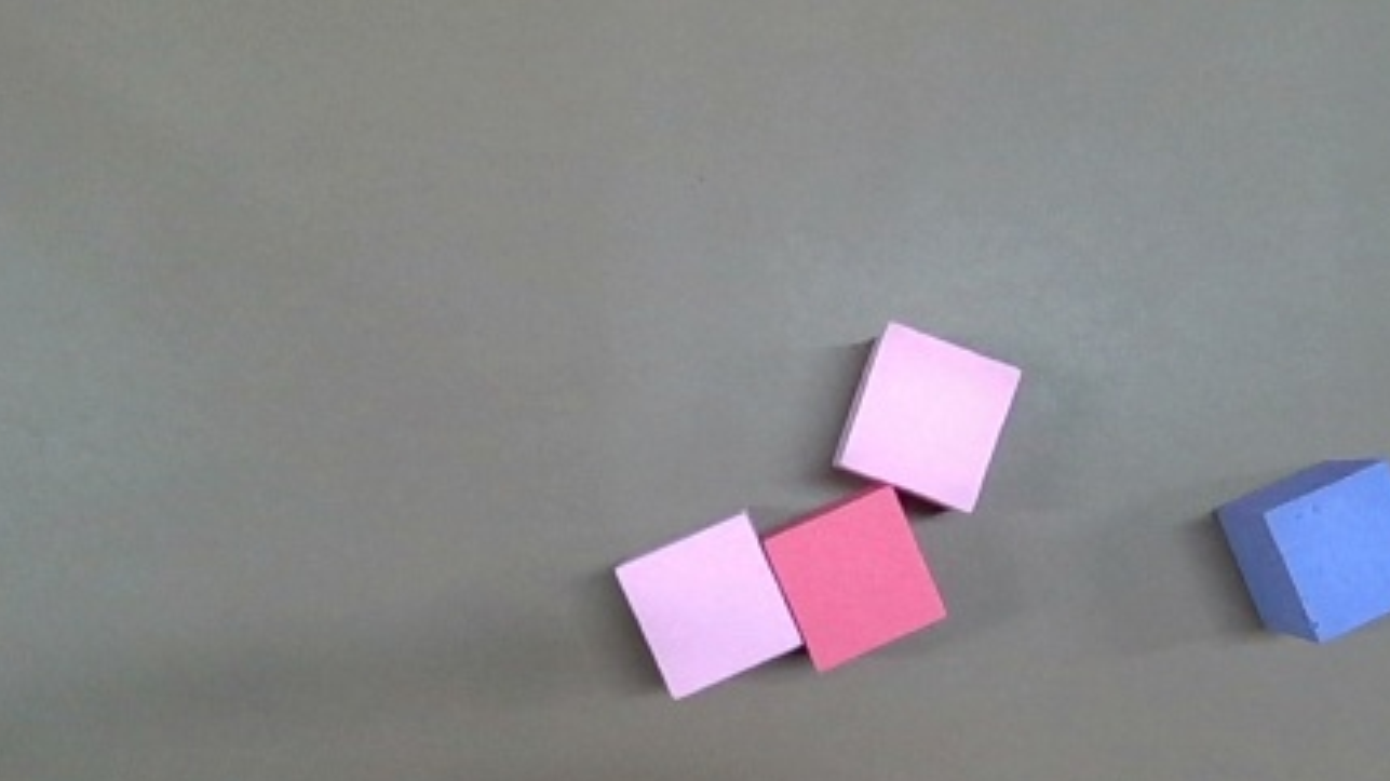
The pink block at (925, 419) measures 6.1 cm across.
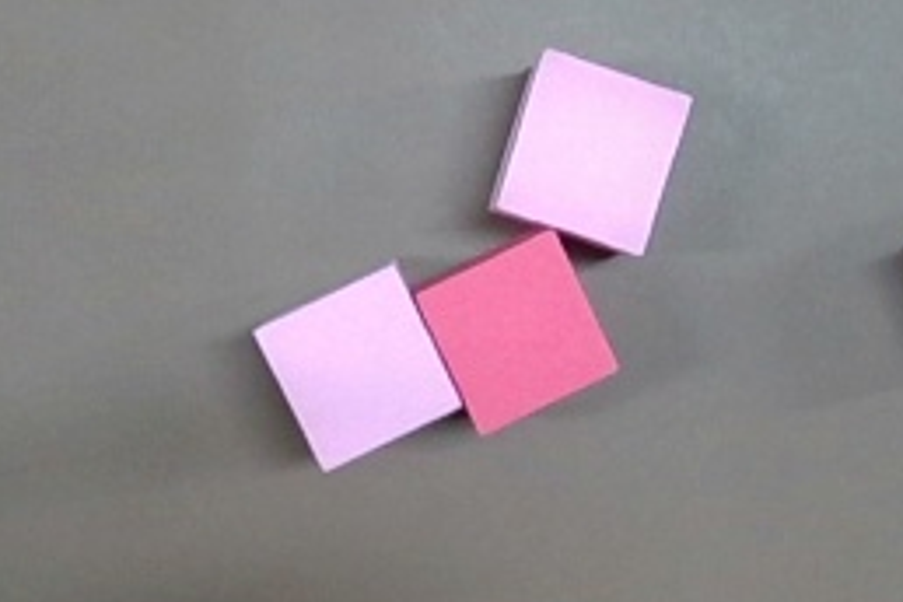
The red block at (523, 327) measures 5.8 cm across.
